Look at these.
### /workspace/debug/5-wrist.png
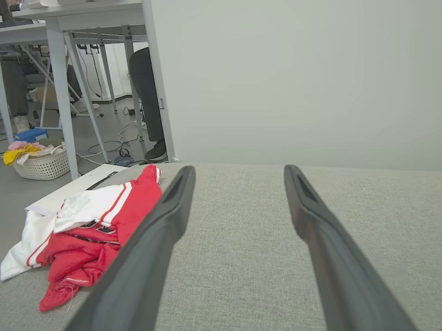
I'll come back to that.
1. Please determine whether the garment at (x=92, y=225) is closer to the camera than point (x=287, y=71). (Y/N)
Y.
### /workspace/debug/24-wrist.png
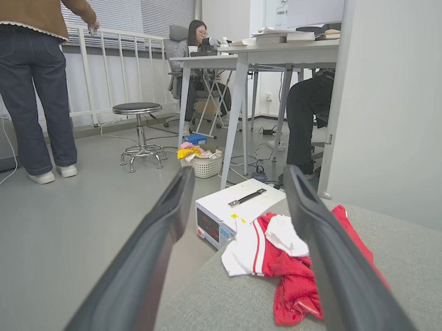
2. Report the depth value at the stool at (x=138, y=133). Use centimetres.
Approx. 163.3 cm.
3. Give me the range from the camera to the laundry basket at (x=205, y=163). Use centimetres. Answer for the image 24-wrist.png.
Approx. 144.0 cm.
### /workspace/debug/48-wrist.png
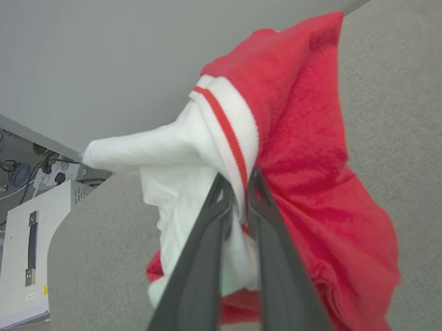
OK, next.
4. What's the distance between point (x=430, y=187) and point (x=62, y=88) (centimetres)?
Approx. 57.6 cm.
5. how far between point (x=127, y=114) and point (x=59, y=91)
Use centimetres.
Approx. 14.5 cm.
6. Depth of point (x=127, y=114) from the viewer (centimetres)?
Approx. 54.2 cm.
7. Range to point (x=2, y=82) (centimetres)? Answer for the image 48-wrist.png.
Approx. 36.8 cm.
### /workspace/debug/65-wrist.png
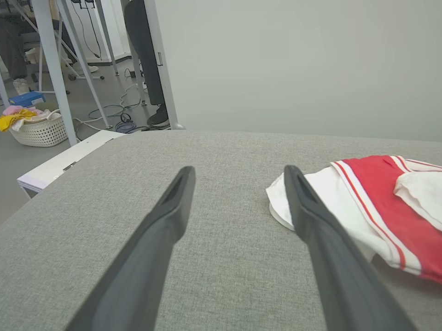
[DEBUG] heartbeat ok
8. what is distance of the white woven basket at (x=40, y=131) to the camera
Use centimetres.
Approx. 110.8 cm.
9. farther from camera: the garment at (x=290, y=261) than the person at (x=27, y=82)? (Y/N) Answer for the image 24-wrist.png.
N.
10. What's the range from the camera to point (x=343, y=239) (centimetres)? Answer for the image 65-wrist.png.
Approx. 6.6 cm.
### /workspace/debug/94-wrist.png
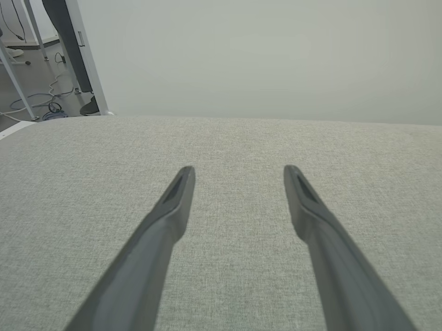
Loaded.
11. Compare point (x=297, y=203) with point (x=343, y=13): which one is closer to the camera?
Point (x=297, y=203).
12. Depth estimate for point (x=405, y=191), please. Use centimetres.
Approx. 23.5 cm.
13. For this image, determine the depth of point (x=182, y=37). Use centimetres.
Approx. 51.9 cm.
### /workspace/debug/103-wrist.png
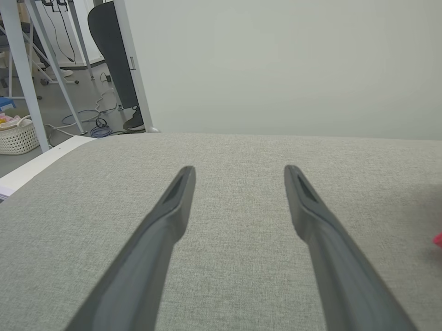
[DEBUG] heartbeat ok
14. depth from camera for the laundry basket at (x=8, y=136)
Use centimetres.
Approx. 104.4 cm.
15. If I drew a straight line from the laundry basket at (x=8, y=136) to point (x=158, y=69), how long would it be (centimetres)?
Approx. 94.3 cm.
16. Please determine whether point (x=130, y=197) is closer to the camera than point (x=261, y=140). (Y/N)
Y.
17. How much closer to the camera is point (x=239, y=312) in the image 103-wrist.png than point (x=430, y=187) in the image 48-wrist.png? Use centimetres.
3.9 cm.
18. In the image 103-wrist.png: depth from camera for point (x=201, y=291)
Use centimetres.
Approx. 18.3 cm.
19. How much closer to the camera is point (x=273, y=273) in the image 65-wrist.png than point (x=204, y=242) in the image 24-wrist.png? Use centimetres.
77.0 cm.
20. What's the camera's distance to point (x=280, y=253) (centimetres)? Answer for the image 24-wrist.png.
Approx. 35.2 cm.
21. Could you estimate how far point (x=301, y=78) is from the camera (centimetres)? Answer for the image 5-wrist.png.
Approx. 59.1 cm.
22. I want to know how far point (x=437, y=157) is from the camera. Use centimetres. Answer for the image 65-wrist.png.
Approx. 29.5 cm.
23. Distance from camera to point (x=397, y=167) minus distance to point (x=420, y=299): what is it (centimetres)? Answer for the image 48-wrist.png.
Approx. 3.9 cm.
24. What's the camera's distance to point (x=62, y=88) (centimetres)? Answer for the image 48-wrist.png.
Approx. 42.2 cm.
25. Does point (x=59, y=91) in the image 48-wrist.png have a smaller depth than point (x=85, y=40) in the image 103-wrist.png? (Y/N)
Y.
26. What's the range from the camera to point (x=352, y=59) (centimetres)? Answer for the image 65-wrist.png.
Approx. 48.4 cm.
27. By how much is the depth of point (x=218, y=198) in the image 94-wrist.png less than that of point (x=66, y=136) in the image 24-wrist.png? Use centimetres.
122.6 cm.
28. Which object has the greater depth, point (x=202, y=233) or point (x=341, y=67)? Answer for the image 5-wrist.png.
Point (x=341, y=67).
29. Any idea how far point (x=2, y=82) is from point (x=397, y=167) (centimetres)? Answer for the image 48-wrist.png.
Approx. 58.8 cm.
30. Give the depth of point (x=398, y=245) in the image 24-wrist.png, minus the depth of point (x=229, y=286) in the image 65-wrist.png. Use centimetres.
18.1 cm.
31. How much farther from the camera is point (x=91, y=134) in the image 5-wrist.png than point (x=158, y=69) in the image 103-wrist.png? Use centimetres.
129.2 cm.
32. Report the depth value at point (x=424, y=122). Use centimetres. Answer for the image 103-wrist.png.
Approx. 55.8 cm.
